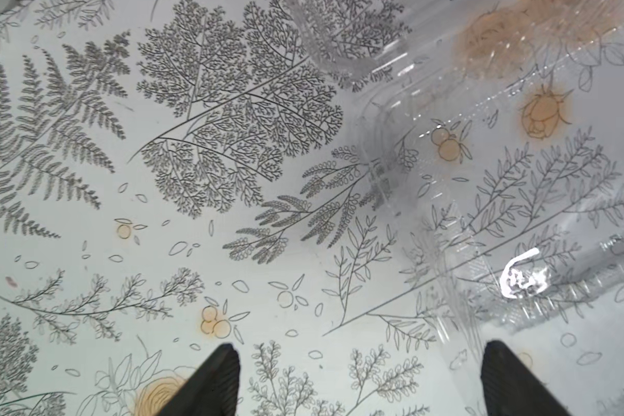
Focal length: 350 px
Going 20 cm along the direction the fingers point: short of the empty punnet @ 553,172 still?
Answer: nope
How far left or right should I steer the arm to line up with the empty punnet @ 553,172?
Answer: 9.0 cm right
